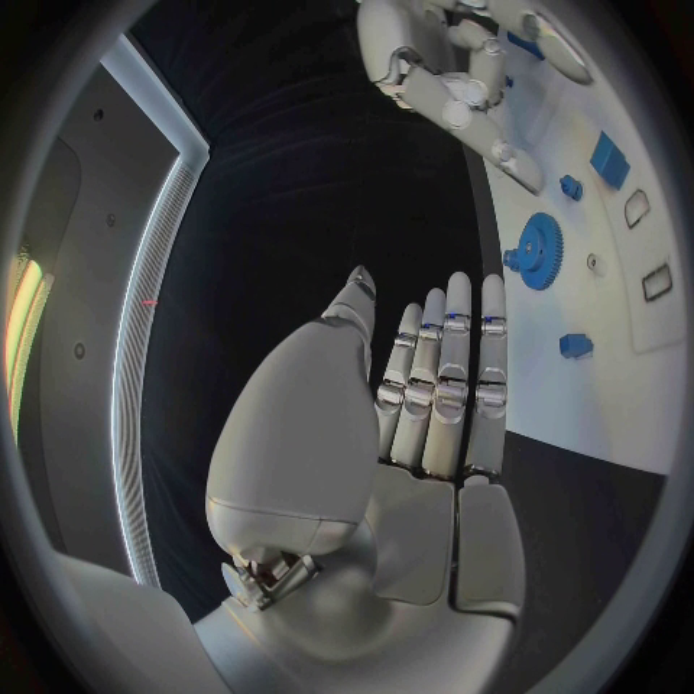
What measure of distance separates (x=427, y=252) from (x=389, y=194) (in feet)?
0.779

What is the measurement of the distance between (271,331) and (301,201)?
451mm

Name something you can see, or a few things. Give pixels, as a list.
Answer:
- blue square (609, 158)
- small blue block (576, 344)
- blue gear (544, 252)

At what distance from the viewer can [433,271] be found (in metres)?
0.592

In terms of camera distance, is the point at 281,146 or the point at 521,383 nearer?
the point at 521,383

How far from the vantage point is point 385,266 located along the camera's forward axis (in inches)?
24.78

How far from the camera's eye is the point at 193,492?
0.728 m

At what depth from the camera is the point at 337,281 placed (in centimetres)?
65.8

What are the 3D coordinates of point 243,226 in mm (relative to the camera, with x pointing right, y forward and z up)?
(-507, 786, 458)

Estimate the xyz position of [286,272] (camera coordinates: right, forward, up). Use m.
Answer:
(-0.241, 0.703, 0.226)

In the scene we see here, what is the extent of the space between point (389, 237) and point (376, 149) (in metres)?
0.385

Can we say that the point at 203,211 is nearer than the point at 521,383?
No

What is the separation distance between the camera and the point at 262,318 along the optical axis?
27.88 inches

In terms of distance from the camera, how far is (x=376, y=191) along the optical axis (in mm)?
663

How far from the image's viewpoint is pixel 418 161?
645 mm

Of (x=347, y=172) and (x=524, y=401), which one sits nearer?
(x=524, y=401)

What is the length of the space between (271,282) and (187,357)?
0.577 m

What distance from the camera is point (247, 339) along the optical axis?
2.345 ft
